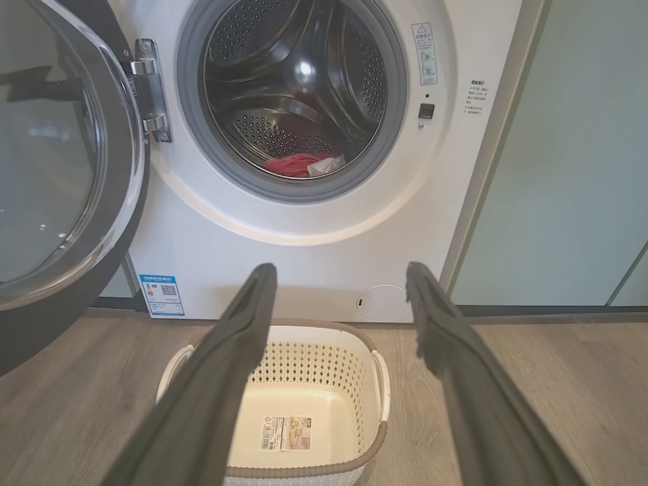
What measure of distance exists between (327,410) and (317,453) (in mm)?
75

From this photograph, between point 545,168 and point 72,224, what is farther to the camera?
point 545,168

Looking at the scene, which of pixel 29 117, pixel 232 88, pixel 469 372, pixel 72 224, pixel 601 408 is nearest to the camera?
pixel 469 372

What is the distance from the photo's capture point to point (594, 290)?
28.96 inches

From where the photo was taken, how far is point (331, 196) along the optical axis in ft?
1.986

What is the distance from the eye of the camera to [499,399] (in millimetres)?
60

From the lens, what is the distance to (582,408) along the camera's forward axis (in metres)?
0.626

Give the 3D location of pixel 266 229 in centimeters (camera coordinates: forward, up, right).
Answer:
(63.8, 2.6, -10.8)

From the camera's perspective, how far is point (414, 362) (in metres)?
0.709

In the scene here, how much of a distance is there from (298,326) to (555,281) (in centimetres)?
58.4

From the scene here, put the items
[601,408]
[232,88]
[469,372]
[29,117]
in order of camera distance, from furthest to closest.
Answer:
[601,408] → [232,88] → [29,117] → [469,372]

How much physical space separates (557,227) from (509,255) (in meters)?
0.108

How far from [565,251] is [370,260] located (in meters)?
0.419

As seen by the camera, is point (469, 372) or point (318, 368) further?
point (318, 368)

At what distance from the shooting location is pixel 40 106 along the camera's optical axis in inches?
12.93

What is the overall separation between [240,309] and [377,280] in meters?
0.617

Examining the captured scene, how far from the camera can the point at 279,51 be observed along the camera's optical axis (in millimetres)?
473

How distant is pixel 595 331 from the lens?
0.810m

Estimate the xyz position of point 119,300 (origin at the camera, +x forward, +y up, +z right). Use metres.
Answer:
(0.744, -0.121, -0.436)

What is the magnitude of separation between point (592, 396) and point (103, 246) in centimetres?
89.8

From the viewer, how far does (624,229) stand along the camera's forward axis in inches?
24.99

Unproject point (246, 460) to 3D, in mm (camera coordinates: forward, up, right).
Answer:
(536, -342, -121)

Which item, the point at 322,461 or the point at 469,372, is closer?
the point at 469,372
